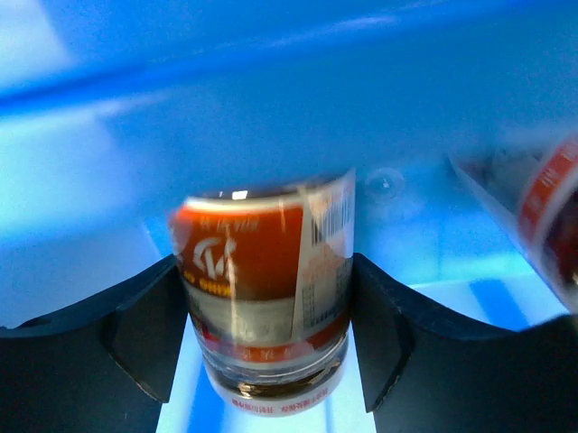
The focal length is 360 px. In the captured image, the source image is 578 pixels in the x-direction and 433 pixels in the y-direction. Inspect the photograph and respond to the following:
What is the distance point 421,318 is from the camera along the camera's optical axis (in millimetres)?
76

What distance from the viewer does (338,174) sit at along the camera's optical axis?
0.097m

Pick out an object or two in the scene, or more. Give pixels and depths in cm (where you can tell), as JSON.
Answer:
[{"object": "blue bin", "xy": [272, 118]}, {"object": "stubby shaker", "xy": [263, 271], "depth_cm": 9.8}]

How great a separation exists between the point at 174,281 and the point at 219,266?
30 millimetres

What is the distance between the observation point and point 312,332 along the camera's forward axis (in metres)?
0.112

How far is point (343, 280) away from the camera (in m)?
0.116

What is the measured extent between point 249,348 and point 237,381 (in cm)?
1.6

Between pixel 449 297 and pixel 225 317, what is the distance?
118 mm

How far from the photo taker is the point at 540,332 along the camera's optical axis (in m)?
0.039

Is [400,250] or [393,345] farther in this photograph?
[400,250]

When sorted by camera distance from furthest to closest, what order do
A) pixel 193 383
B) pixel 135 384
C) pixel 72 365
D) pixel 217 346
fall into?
1. pixel 193 383
2. pixel 217 346
3. pixel 135 384
4. pixel 72 365

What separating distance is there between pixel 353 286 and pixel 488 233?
0.082 metres

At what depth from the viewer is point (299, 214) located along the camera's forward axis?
0.309ft

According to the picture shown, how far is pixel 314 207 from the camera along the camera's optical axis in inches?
3.76

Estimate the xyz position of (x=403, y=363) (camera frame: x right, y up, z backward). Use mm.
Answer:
(25, -30, -73)

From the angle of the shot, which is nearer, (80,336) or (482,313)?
(80,336)

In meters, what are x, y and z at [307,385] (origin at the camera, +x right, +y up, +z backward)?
(0.009, -0.057, -0.121)

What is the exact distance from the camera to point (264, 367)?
0.375 ft
